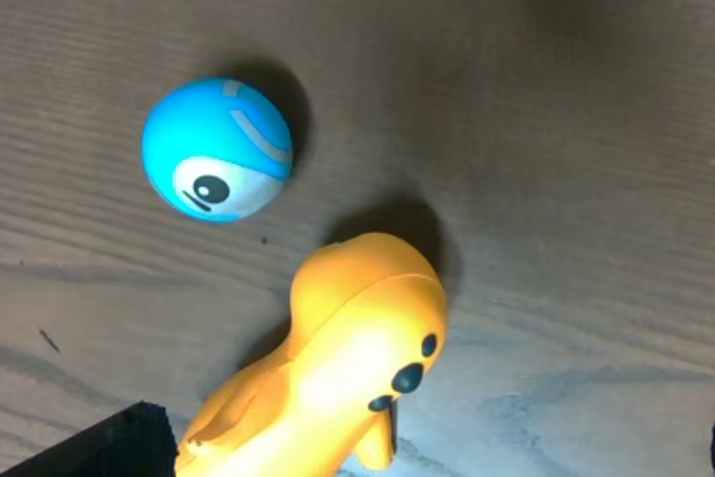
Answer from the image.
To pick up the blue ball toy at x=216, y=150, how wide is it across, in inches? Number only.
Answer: 2.2
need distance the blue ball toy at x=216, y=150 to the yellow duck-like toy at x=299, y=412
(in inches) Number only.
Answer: 4.0
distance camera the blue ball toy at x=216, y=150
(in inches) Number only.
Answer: 8.5
